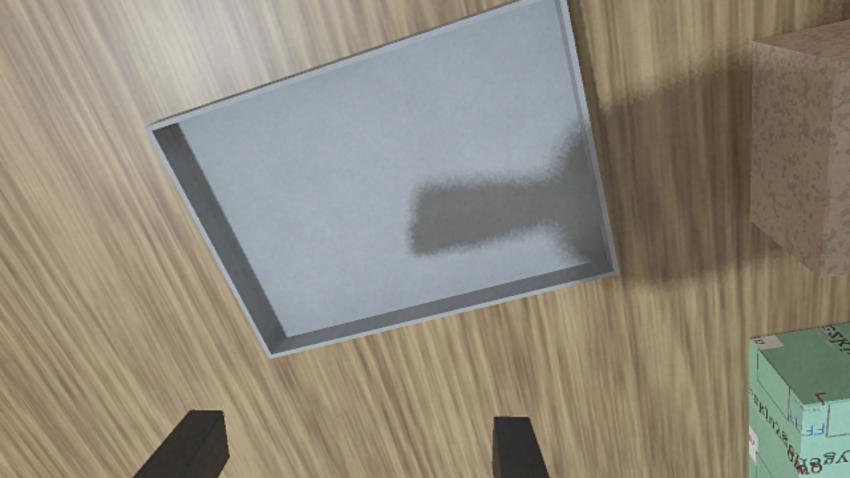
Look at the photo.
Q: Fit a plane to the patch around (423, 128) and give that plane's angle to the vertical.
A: 90°
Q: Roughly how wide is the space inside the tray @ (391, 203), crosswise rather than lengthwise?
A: 4.2in
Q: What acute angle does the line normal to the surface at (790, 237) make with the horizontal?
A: 0°
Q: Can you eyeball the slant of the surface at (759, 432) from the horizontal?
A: 90°
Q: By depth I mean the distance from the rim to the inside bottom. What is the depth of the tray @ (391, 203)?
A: 0.4in
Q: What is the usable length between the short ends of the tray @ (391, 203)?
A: 6.0in
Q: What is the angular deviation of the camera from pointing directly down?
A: 26°
